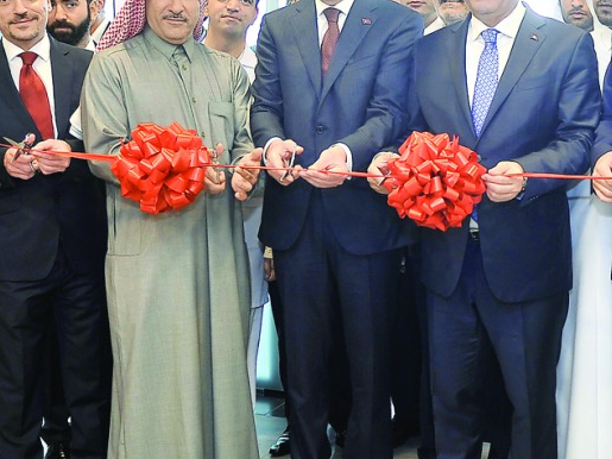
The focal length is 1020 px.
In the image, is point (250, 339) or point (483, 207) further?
point (250, 339)

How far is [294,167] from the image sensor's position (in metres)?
3.33

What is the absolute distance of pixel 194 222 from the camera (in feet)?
11.3

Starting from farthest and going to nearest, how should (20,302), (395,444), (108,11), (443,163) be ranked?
(108,11) > (395,444) > (20,302) > (443,163)

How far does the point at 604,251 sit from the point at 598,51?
2.83 feet

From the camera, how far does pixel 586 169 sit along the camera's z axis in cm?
314

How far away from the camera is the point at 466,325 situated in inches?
130

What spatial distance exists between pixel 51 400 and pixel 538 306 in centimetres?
213

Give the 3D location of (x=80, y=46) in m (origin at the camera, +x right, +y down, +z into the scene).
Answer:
(-0.93, -0.76, 4.44)

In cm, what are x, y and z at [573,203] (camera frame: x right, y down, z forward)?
(88, -9, 329)

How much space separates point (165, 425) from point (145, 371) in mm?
189

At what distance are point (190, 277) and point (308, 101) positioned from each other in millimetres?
714

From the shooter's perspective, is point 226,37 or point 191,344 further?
point 226,37

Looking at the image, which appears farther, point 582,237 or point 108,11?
point 108,11

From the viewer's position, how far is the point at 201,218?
3457mm

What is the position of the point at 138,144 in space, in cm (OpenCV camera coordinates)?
(-51, -26, 325)

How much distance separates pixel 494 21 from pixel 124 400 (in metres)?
1.74

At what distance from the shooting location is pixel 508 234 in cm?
314

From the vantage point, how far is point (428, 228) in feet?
11.0

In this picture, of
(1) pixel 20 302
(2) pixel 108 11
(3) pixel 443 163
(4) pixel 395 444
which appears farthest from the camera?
(2) pixel 108 11

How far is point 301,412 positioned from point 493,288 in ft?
3.02

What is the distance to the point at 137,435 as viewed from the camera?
3441 mm

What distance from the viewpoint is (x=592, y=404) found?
324 centimetres
